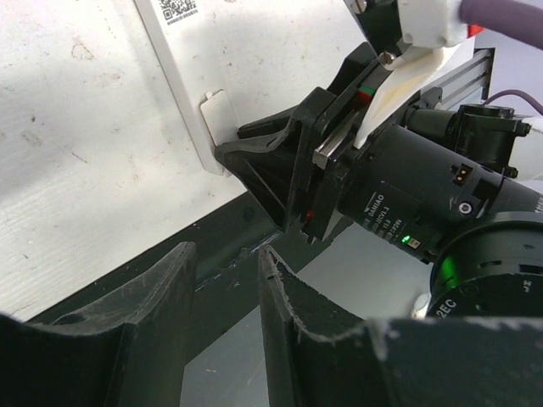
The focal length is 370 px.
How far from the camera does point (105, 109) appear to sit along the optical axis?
22.8 centimetres

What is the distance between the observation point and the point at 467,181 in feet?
0.589

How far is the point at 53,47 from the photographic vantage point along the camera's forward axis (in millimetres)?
198

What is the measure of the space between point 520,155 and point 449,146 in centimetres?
7.5

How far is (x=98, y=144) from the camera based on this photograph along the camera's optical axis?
0.231 metres

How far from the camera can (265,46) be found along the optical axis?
31.3cm

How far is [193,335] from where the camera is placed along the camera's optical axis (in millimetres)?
336

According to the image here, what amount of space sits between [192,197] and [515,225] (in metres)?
0.215

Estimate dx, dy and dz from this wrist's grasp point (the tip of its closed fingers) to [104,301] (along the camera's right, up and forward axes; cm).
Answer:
(-2.2, -0.5, -6.4)

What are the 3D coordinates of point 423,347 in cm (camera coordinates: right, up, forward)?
(1.3, -1.3, 3.3)

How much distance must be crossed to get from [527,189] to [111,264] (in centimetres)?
25.5

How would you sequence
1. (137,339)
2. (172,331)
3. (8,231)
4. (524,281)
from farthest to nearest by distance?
1. (8,231)
2. (524,281)
3. (172,331)
4. (137,339)

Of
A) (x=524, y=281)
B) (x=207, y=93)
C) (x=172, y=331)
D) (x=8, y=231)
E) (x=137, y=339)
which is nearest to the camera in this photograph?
(x=137, y=339)

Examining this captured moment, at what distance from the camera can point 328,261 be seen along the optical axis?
0.482m

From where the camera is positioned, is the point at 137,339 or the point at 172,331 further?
the point at 172,331

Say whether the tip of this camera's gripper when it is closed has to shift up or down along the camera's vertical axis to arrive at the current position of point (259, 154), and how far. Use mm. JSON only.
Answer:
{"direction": "up", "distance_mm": 48}

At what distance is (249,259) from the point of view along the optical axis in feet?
1.202

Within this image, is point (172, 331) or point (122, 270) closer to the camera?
point (172, 331)

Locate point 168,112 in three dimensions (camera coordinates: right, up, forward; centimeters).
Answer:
(-7.5, 6.6, 26.2)

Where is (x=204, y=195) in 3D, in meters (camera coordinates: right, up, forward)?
(-0.057, 0.007, 0.306)

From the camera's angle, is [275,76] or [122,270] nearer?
[122,270]

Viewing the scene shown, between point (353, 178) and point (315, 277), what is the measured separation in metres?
0.301

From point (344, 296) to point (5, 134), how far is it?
0.467 meters

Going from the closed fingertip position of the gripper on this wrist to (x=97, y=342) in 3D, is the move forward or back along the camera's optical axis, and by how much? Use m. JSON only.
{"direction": "back", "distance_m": 0.101}

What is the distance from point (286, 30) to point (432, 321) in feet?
1.087

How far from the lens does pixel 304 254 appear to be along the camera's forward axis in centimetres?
43.5

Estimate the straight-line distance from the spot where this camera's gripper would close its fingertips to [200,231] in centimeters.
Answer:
17.2
